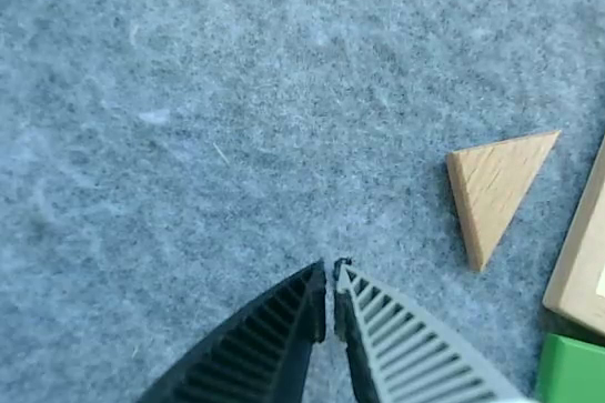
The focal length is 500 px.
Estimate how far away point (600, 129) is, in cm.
15.8
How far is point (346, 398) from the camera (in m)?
0.132
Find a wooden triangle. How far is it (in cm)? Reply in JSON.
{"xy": [497, 187], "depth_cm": 14.0}
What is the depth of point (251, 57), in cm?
13.9
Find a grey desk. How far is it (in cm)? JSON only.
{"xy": [221, 100], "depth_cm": 13.6}
